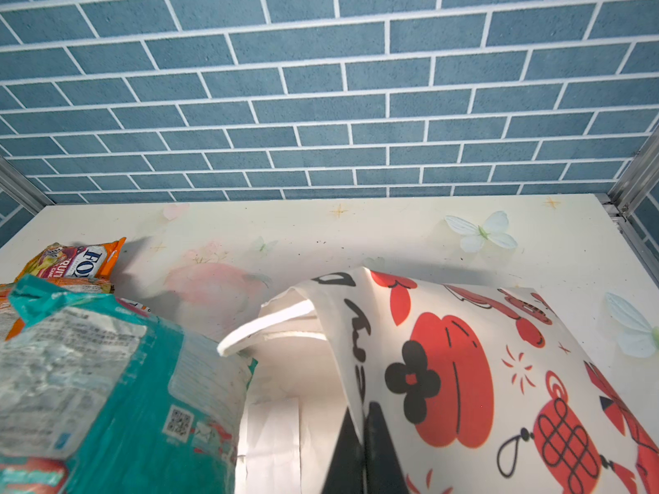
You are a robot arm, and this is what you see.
Operator: Depth reading at pixel (628, 96)? Measure in centimetres.
Robot: 36.2 centimeters
Operator: Which is the more distant of pixel (286, 219) and pixel (391, 59)?
Robot: pixel (286, 219)
Operator: am i right that pixel (39, 373) is further from camera than pixel (547, 78)
Answer yes or no.
Robot: no
Operator: Find the depth of pixel (569, 126). Measure in centimetres.
Robot: 40.4 centimeters
Operator: How far is pixel (391, 59) from pixel (628, 96)? Measure in centimetres.
Robot: 34.5 centimeters
